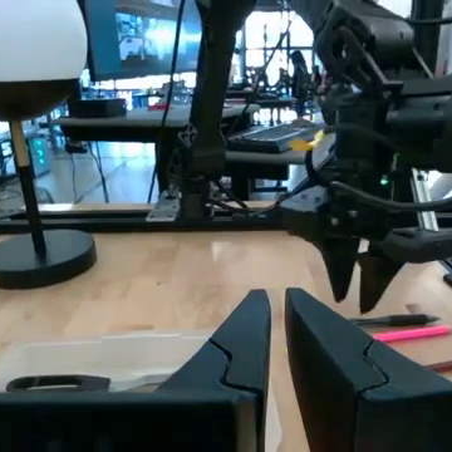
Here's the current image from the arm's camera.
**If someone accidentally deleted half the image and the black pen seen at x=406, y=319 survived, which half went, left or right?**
Left

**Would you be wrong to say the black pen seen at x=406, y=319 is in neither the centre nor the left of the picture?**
No

